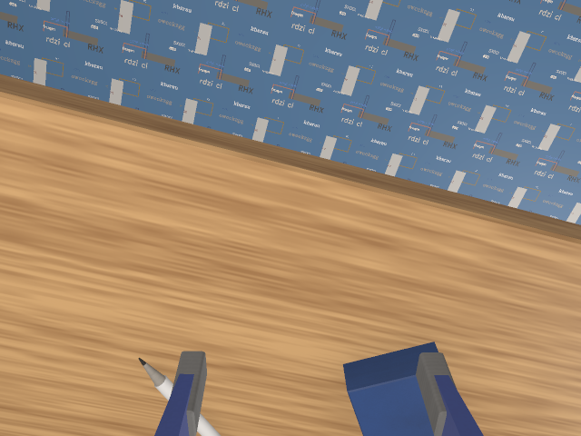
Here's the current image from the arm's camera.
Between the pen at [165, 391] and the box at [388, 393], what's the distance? 5.6 inches.
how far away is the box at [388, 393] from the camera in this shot 12.1 inches.
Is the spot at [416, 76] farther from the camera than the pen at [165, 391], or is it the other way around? The spot at [416, 76].
